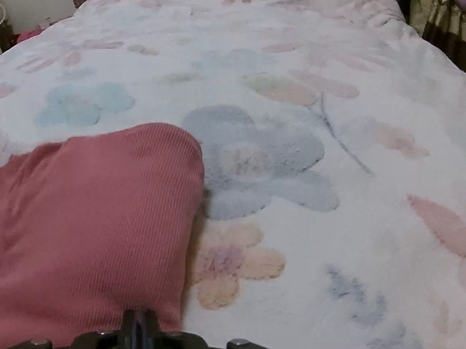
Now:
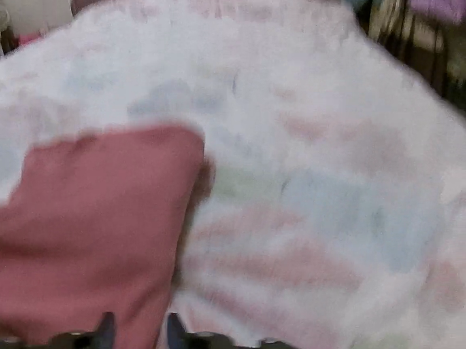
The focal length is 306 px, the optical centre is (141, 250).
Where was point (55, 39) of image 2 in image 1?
[50, 36]
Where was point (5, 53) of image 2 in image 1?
[3, 52]
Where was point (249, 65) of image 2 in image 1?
[326, 78]
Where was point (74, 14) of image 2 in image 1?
[78, 6]
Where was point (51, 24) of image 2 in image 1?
[52, 18]
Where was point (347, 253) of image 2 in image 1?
out of view
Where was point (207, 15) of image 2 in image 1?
[231, 3]
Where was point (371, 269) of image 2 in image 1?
out of view
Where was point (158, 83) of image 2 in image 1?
[194, 110]
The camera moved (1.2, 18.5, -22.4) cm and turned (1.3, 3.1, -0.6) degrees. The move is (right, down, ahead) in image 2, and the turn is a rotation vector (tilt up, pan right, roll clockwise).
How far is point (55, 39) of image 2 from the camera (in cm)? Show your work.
In image 1: (50, 36)
Lens distortion: too large to triangulate
Depth: about 118.7 cm
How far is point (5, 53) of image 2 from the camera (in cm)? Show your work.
In image 1: (3, 52)
Lens distortion: too large to triangulate
Depth: about 214.3 cm
